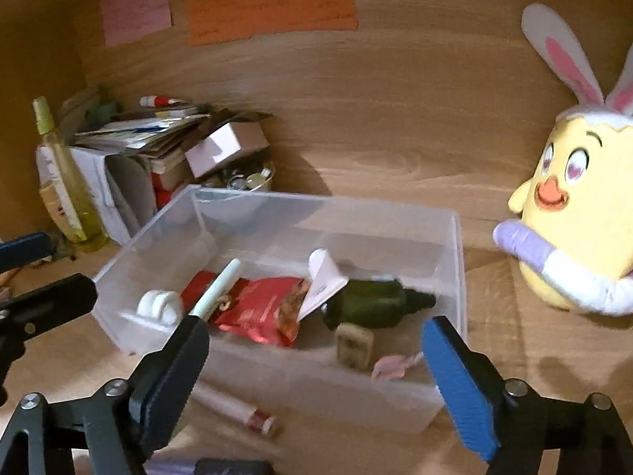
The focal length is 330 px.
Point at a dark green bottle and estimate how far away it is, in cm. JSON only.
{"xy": [370, 305], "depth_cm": 21.8}
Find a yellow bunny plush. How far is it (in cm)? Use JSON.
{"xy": [590, 204], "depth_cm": 17.1}
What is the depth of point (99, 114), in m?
0.41
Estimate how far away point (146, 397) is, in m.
0.07
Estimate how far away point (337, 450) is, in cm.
17.7
